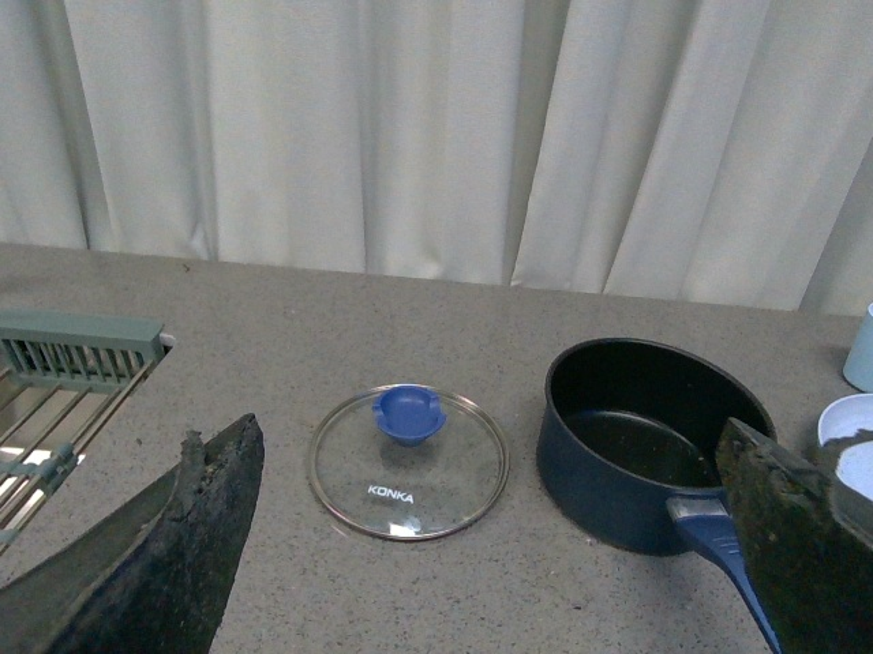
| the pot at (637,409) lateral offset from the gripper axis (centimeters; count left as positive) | -18.0 |
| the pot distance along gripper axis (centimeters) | 32.8 |
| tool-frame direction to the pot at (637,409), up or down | down |
